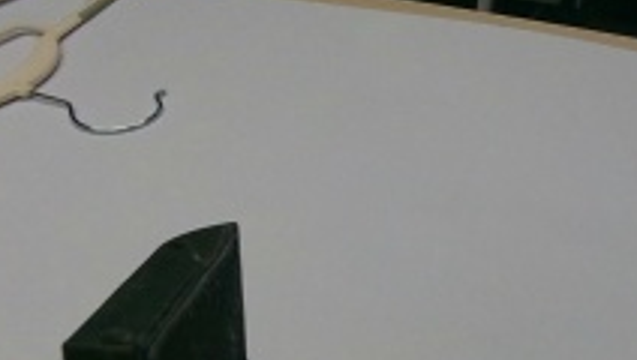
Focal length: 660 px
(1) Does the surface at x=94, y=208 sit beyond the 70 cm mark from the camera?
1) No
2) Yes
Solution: 1
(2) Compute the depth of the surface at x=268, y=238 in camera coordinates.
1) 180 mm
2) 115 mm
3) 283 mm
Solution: 3
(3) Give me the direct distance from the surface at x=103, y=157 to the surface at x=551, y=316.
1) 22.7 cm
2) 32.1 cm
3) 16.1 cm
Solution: 1
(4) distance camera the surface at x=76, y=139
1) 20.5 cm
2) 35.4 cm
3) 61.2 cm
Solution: 2
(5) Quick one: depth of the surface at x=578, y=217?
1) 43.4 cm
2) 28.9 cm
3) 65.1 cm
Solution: 2
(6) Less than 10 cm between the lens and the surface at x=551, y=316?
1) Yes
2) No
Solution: 2
